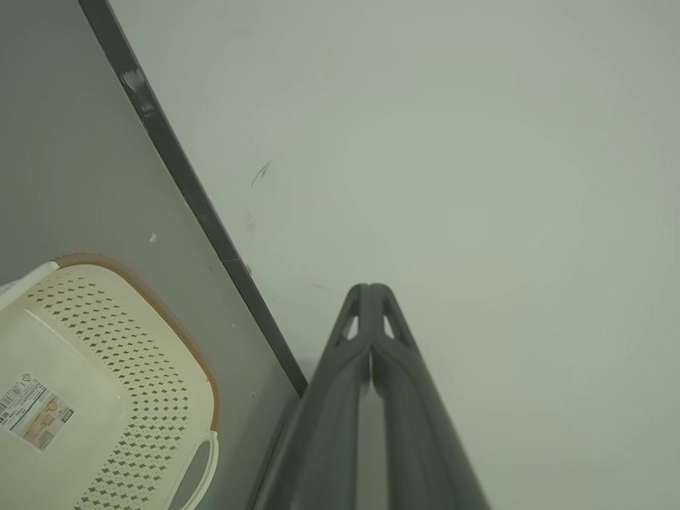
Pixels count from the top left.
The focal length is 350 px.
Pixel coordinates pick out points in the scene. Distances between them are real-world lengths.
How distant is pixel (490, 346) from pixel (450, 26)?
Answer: 59.2 cm
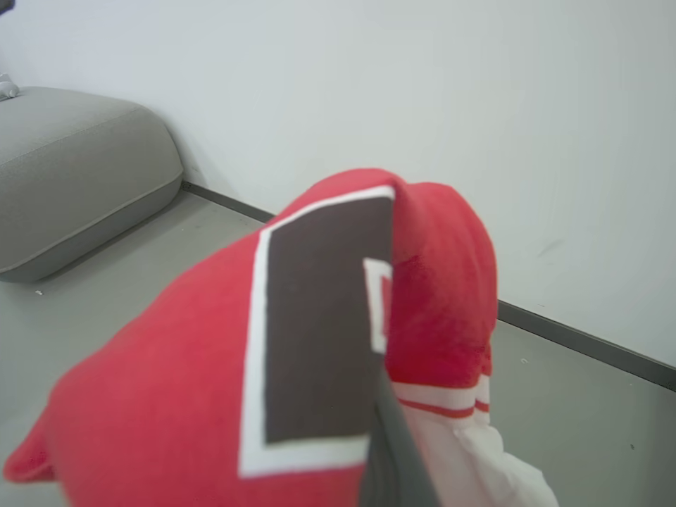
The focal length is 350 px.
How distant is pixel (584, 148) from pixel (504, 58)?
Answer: 12.6 cm
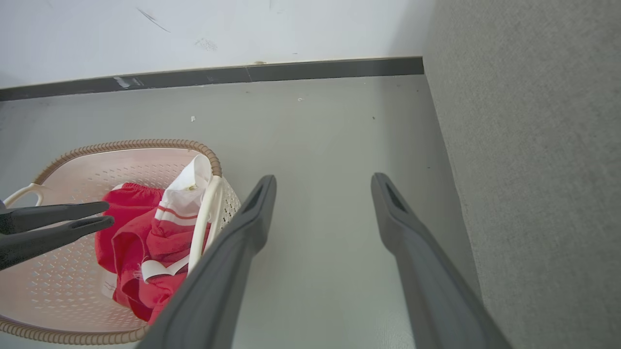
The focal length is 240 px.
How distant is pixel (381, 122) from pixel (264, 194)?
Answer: 43.1 cm
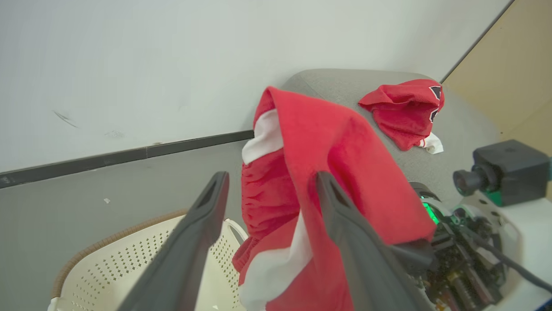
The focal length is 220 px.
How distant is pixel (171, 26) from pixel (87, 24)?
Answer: 13.9 cm
